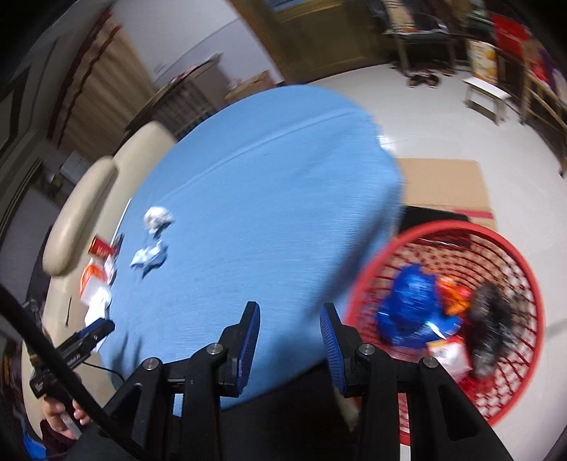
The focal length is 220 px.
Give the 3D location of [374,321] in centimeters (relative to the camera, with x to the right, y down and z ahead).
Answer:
(10.4, 8.5, 23.3)

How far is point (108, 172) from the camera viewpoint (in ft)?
1.994

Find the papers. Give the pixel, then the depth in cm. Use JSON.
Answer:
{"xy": [149, 257], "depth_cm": 31.4}

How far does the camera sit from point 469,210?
292mm

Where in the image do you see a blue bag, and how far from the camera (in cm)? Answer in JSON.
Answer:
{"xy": [408, 309], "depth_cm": 20.3}

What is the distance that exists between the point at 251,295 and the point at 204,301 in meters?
0.071

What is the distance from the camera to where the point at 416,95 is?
1108 millimetres

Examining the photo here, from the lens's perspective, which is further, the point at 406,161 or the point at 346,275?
the point at 406,161

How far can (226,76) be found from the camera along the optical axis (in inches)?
72.85

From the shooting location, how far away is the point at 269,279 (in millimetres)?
210

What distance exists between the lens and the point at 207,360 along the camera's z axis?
7.0cm

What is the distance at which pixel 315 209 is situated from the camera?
0.224 m

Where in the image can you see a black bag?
(493, 316)

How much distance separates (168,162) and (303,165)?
0.585 meters

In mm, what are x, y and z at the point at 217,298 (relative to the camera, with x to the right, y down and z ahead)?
(-78, 55, 231)

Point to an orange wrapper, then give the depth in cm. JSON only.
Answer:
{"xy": [454, 294], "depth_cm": 21.2}

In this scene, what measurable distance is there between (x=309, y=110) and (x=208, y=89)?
6.382ft

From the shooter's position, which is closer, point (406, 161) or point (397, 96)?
point (406, 161)

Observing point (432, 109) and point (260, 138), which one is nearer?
point (260, 138)

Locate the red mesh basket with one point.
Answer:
(495, 237)

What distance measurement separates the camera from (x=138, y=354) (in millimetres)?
258

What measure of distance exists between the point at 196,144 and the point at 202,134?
0.060m
